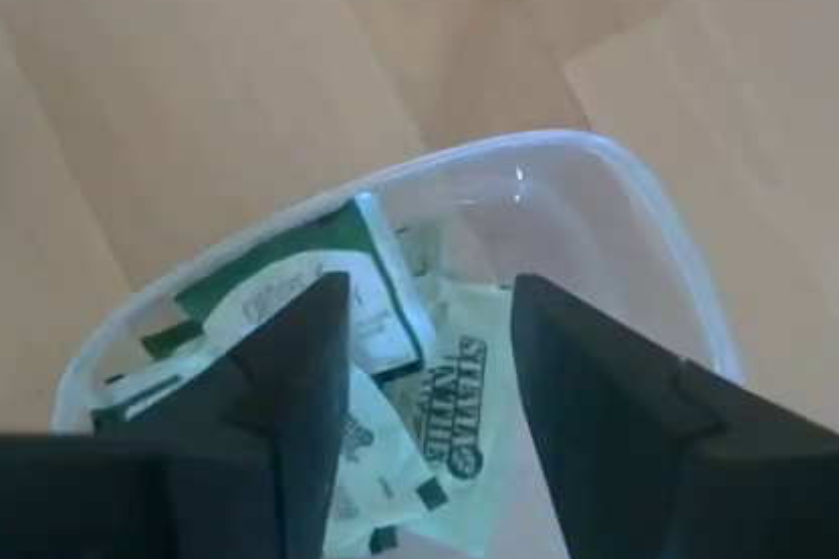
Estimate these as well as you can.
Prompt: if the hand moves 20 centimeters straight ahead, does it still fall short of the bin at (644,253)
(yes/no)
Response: No

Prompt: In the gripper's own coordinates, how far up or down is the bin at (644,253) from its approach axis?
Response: Go 1.1 inches down.

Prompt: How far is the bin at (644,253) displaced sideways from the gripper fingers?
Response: For the bin at (644,253): 2.8 inches right.

